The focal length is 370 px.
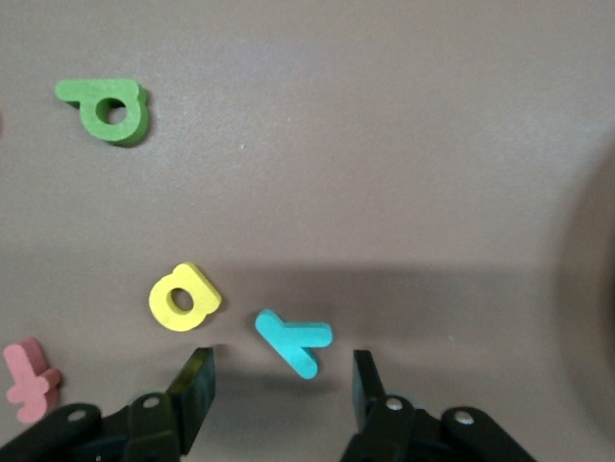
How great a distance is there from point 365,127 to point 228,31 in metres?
0.070

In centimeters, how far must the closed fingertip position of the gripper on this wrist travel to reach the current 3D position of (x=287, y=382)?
0.7

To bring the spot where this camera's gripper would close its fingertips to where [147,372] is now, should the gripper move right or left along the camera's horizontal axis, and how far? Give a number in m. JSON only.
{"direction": "left", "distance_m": 0.060}

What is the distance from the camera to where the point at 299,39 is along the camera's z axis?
156 millimetres

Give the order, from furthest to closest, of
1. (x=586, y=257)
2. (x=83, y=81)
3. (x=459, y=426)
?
1. (x=586, y=257)
2. (x=83, y=81)
3. (x=459, y=426)

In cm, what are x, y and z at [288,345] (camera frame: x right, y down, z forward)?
(-0.9, 4.7, 15.6)

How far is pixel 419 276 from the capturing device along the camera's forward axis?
16.5cm

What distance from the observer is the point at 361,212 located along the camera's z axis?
16.2cm

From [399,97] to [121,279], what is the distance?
14.3 centimetres

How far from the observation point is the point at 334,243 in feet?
0.533

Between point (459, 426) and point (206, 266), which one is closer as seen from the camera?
point (459, 426)

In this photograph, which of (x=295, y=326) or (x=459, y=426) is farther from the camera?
(x=295, y=326)

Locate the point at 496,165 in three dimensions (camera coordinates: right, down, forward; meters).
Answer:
(0.082, -0.030, 0.164)

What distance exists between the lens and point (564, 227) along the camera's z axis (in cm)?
16.6

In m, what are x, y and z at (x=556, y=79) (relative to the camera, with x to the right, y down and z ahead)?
(0.109, -0.067, 0.162)

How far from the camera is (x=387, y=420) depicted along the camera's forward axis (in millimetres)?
106

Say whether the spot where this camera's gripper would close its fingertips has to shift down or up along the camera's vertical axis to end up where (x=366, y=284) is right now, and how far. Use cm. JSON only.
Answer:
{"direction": "up", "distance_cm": 3.7}

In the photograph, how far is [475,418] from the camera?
0.338 feet

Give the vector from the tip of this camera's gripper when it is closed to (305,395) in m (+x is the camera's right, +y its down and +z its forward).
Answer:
(0.009, 0.013, 0.002)

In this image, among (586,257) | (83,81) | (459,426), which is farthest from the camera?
(586,257)

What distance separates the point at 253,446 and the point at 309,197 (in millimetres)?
114

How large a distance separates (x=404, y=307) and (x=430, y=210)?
45 millimetres

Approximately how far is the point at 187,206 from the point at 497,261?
0.454ft

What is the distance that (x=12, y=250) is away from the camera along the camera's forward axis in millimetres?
155

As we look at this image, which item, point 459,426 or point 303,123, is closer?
point 459,426

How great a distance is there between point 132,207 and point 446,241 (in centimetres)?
13.7

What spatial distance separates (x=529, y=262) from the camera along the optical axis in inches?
6.56
